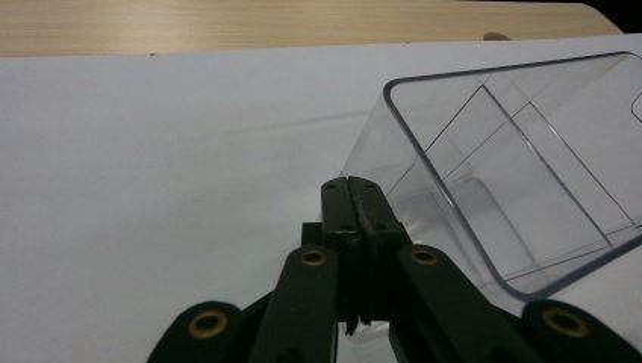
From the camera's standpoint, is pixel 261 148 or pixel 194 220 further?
pixel 261 148

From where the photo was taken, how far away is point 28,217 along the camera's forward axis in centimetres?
14.4

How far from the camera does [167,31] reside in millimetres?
254

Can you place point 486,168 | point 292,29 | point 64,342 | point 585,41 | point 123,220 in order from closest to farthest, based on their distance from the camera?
point 64,342, point 123,220, point 486,168, point 292,29, point 585,41

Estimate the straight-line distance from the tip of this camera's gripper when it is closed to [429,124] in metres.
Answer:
0.07

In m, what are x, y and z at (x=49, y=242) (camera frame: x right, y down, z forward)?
(-0.117, 0.026, 0.140)

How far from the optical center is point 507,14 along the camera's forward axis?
40.8 cm

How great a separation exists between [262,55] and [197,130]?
0.271 ft

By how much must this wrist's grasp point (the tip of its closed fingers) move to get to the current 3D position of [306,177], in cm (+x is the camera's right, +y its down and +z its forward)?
(-1.8, -1.0, 7.6)

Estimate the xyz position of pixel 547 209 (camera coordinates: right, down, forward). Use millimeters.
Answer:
(155, 19, 224)

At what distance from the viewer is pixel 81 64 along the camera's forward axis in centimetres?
19.3

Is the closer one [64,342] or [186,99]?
[64,342]

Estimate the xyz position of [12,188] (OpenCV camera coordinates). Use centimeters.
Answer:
(-14.0, 0.3, 14.8)

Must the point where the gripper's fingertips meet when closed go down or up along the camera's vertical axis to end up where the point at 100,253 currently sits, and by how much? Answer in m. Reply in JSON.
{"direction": "down", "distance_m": 0.024}

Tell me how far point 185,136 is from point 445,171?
6.14 inches

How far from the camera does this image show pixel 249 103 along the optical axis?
0.683 feet

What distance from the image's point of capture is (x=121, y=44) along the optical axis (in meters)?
0.23

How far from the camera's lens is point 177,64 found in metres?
0.21

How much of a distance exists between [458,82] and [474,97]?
2.5 cm

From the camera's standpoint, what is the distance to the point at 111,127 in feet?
0.58

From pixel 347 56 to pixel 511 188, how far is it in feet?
0.50

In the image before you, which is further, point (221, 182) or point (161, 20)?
point (161, 20)

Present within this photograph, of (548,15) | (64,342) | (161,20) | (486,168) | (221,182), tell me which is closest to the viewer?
(64,342)

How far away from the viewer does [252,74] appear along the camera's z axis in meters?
0.22

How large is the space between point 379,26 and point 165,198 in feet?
0.88

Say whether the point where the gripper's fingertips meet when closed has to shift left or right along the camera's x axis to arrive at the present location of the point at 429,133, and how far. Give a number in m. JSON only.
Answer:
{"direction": "right", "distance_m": 0.046}

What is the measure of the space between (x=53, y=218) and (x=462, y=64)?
308 mm
